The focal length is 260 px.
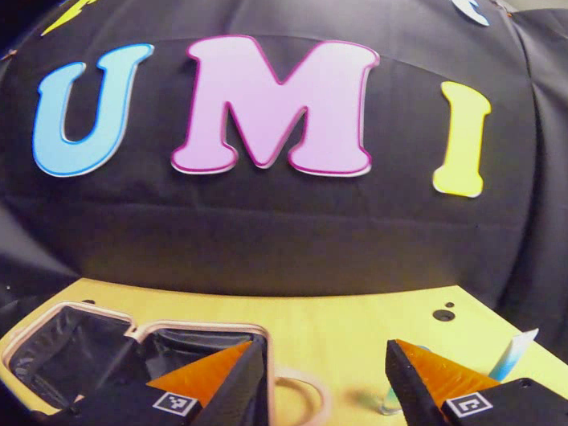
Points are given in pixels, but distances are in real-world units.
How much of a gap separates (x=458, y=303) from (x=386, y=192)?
0.377m

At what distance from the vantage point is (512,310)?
1.757 ft

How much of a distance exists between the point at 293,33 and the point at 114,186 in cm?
49.0

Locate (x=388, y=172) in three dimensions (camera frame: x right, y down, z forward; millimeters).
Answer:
(201, -93, 476)

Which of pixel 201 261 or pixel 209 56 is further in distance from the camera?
pixel 201 261

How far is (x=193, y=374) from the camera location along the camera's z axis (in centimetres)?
9.4

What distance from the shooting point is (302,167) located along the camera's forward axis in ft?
1.525

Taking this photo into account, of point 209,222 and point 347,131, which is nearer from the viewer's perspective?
point 347,131

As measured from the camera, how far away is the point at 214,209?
0.490m

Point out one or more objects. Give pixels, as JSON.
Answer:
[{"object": "open suitcase", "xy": [53, 335]}]

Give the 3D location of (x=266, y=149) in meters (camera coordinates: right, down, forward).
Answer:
(-0.034, -0.126, 0.450)

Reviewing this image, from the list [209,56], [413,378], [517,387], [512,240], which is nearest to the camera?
[517,387]

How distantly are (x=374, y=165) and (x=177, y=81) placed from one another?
1.409ft

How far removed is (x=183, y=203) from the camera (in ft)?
1.579

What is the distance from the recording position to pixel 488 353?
300 millimetres

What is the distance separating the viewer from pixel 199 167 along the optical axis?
17.80 inches

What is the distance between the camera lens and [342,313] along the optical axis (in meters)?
0.522

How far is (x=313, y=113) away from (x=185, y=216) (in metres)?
0.326
